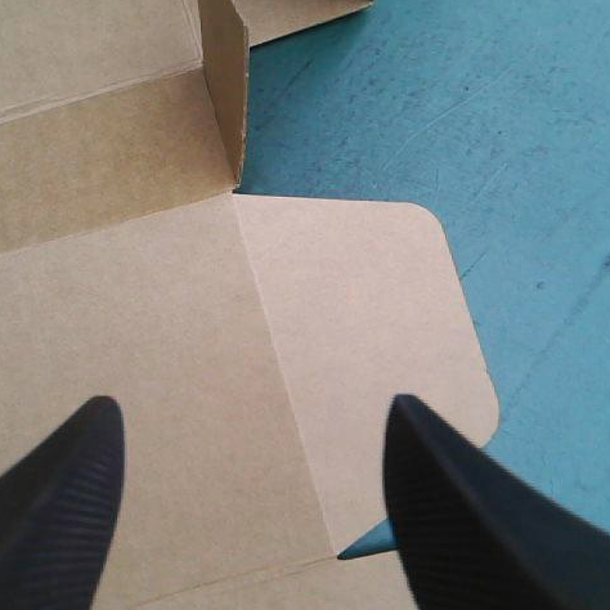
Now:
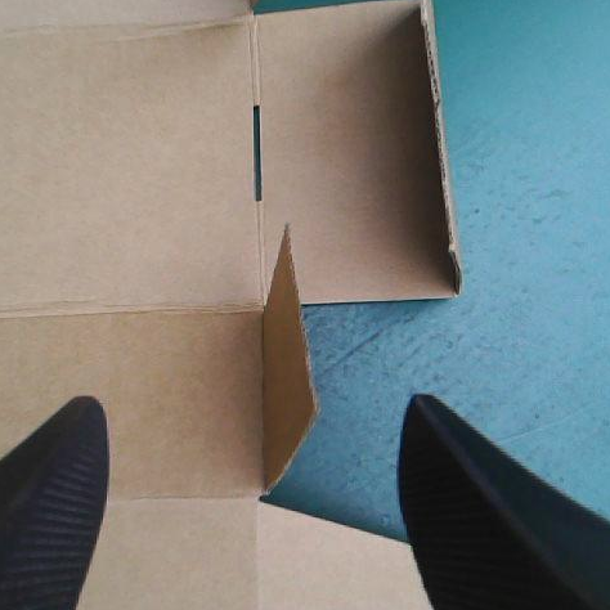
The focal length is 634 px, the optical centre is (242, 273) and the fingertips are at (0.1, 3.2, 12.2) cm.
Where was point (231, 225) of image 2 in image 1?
[155, 2]
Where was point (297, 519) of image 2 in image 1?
[271, 201]
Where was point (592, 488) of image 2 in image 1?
[528, 131]
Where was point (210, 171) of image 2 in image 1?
out of view
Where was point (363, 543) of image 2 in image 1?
[334, 209]
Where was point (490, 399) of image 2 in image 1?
[423, 85]
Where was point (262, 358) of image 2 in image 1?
[210, 99]
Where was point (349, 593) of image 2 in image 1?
[332, 252]
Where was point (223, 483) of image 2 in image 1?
[198, 190]
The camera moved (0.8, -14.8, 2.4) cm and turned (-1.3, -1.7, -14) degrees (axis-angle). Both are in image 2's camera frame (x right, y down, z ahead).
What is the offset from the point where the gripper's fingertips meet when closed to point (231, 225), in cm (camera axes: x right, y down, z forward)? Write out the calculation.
Match in image 1: (155, 2)
Lens distortion: small
Corrected for the turn = (155, 2) rotated by (1.3, 1.7, 14) degrees = (243, -25)
Shift in y = -25 − 225 = -250 px
Pixels from centre = -25 − 273 = -298 px
Depth = (focal length × move down − pixels from centre × move ahead) / shift = (634 × (-14.8) − (-298) × 2.4) / (-250) = (-9383.2 − (-715.2)) / (-250) = -8668 / (-250) = 34.7 cm
Right of the camera = (x − centre x) × depth / focal length = (231 − 242) × 34.7 / 634 = -0.6 cm
Down from the camera = (y − centre y) × depth / focal length = (225 − 273) × 34.7 / 634 = -2.6 cm
From the fingertips = (right, down, depth) − fingertips = (-0.6, -2.6, 34.7) − (0.1, 3.2, 12.2) = (-0.7, -5.8, 22.5) cm
Would the fingertips close on that exact spot? no
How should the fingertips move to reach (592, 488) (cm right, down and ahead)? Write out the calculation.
Match in image 1: (528, 131)
Lens distortion: small
Corrected for the turn = (528, 131) rotated by (1.3, 1.7, 14) degrees = (580, 191)
Shift in y = 191 − 488 = -297 px
Pixels from centre = 191 − 273 = -82 px
Depth = (focal length × move down − pixels from centre × move ahead) / shift = (634 × (-14.8) − (-82) × 2.4) / (-297) = (-9383.2 − (-196.8)) / (-297) = -9186.4 / (-297) = 30.9 cm
Right of the camera ≈ 16.9 cm
Down from the camera ≈ 10.3 cm
From the fingertips = (right, down, depth) − fingertips = (16.9, 10.3, 30.9) − (0.1, 3.2, 12.2) = (16.8, 7.1, 18.7) cm
Would the fingertips close on that exact spot? no
